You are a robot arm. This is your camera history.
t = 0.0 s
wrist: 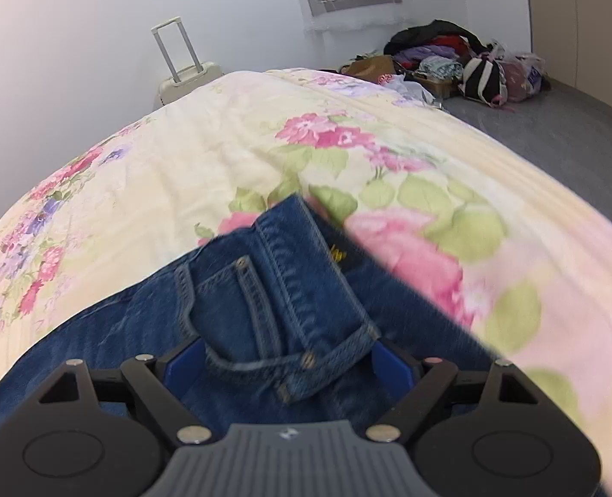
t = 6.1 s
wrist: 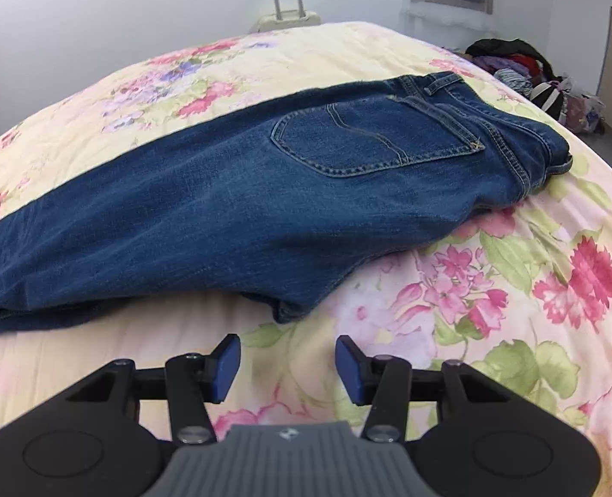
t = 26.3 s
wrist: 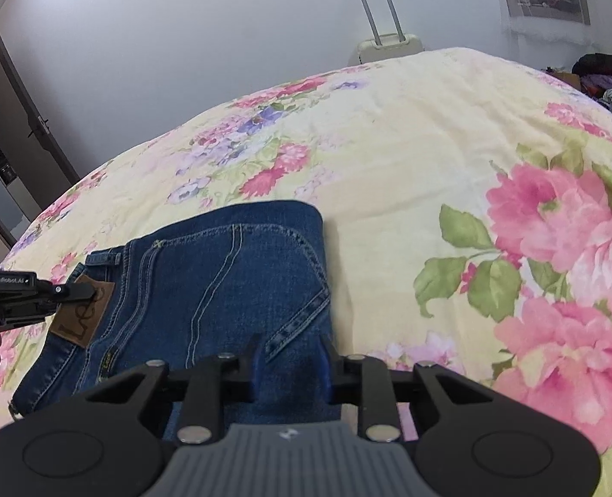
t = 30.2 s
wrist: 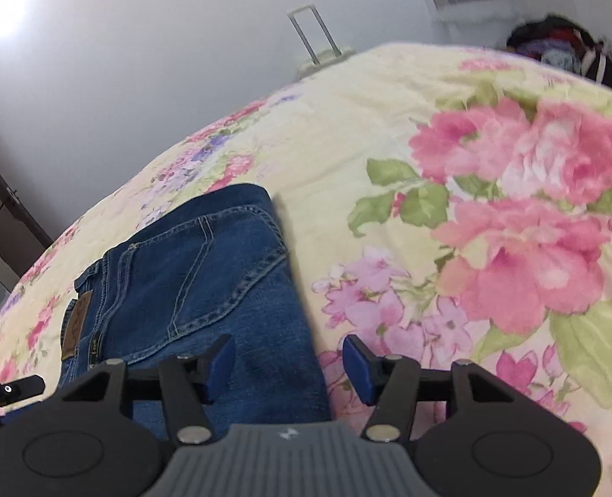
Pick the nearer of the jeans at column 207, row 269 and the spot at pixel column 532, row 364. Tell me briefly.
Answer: Looks like the spot at pixel column 532, row 364.
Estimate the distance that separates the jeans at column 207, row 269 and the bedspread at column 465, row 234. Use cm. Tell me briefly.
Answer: Just about 18.1 cm.
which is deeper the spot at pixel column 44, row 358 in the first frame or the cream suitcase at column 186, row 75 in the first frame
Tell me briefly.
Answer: Probably the cream suitcase at column 186, row 75 in the first frame.
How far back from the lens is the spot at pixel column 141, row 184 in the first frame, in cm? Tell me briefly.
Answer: I'd say 41.6 cm.
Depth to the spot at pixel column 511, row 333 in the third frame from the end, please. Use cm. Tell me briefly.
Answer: Depth: 17.1 cm.
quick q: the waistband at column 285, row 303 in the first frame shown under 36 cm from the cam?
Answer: Yes
